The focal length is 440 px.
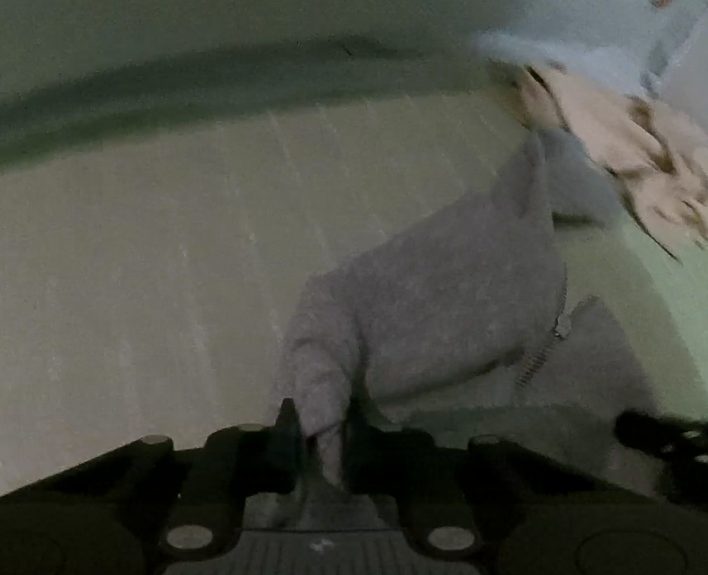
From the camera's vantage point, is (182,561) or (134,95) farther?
(134,95)

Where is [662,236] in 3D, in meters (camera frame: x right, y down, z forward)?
(0.275, -0.048, 0.323)

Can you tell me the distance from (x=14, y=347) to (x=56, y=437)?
0.053 meters

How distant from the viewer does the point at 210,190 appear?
240mm

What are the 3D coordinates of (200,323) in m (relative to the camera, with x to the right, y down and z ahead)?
(-0.071, 0.016, 0.197)

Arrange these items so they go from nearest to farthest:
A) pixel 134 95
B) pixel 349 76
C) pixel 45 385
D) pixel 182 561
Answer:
pixel 182 561
pixel 45 385
pixel 134 95
pixel 349 76

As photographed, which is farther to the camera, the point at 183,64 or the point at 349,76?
the point at 349,76

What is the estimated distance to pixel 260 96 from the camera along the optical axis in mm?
289

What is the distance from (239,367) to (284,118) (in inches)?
7.07

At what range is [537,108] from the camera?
342 millimetres

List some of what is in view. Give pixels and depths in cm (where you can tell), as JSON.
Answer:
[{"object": "grey zip-up garment", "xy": [440, 300]}, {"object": "green checked sheet", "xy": [84, 288], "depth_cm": 19.2}, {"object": "crumpled beige garment", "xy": [641, 158], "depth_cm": 36.0}]

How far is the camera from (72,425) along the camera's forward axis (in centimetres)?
15.7

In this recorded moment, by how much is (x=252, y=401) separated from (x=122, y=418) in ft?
0.192

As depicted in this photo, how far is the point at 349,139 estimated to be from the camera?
0.941 ft

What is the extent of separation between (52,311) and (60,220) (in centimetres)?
6.0

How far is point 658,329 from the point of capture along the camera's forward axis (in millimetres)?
267

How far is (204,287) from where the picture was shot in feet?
0.680

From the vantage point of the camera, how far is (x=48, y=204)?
212 millimetres
